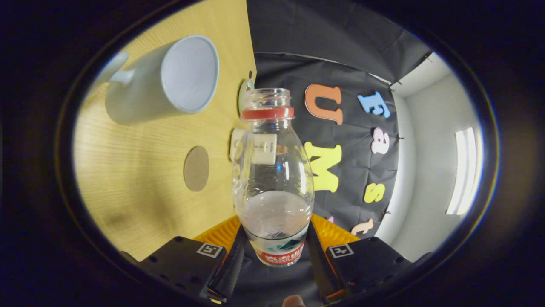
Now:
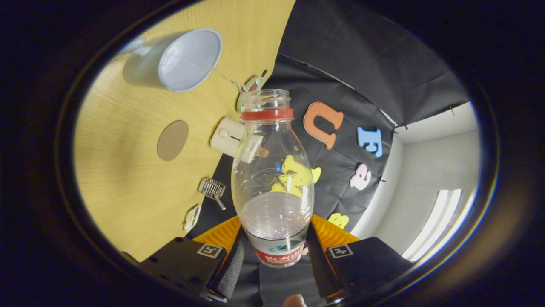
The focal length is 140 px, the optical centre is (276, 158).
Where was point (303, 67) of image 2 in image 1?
[283, 57]
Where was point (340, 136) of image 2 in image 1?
[345, 109]
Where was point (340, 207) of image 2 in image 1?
[372, 176]
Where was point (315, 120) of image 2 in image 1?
[316, 101]
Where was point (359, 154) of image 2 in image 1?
[369, 120]
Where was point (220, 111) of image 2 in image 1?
[228, 125]
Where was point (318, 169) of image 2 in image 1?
[338, 146]
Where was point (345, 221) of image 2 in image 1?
[382, 190]
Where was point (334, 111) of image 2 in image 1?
[329, 88]
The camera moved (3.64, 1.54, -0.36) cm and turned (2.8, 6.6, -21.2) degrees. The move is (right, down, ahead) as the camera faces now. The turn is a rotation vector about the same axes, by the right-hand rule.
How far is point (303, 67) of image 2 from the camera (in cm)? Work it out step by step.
In image 1: (283, 57)
Lens distortion: too large to triangulate
Estimated depth ≈ 86.6 cm
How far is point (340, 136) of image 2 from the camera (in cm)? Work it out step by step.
In image 1: (345, 109)
Lens distortion: too large to triangulate
Estimated depth ≈ 99.1 cm
